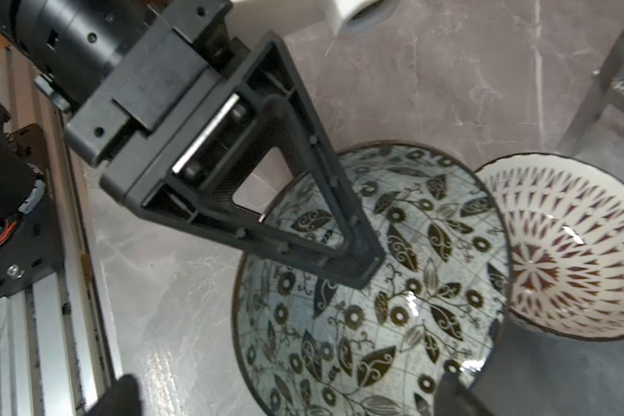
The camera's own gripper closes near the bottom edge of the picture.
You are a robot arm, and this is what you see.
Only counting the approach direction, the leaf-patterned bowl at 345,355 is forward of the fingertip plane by 5.9cm.
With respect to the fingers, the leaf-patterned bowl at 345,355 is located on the right.
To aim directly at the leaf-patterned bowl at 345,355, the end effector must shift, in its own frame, down.
